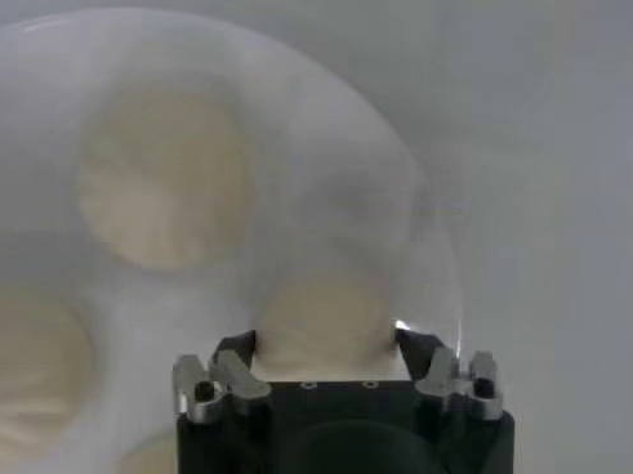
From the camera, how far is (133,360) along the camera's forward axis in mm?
210

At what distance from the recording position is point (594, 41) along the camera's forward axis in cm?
29.0

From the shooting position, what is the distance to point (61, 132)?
0.633 feet

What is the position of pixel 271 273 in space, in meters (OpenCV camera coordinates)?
(-0.024, 0.020, 0.228)

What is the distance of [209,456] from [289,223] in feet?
0.42

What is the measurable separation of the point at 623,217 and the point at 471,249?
0.426 feet

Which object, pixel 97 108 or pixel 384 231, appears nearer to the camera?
pixel 97 108

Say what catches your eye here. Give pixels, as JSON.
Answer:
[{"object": "baozi", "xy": [326, 322]}]

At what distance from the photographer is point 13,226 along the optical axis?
0.19 metres

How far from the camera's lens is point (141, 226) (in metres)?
0.21

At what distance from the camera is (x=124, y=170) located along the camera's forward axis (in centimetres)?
20.4

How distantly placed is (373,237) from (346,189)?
31mm

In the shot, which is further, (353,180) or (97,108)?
(353,180)

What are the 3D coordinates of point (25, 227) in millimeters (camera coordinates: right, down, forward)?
(-135, -4, 192)

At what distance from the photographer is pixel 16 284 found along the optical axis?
19.3cm

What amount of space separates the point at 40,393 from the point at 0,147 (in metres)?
0.12

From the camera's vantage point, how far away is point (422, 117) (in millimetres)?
256
